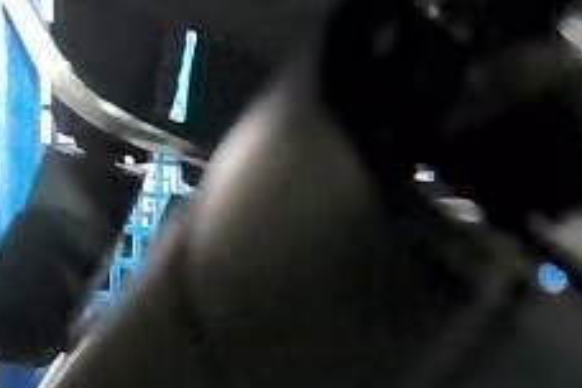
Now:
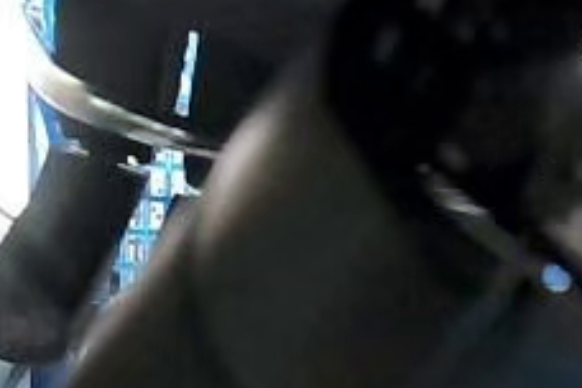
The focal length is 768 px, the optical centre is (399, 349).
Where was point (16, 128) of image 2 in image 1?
out of view
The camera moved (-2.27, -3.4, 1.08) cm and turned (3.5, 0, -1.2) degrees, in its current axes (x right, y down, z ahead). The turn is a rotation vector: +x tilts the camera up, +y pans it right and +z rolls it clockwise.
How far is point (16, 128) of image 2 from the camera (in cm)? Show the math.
In image 1: out of view, so can't triangulate
Depth ~ 48.8 cm
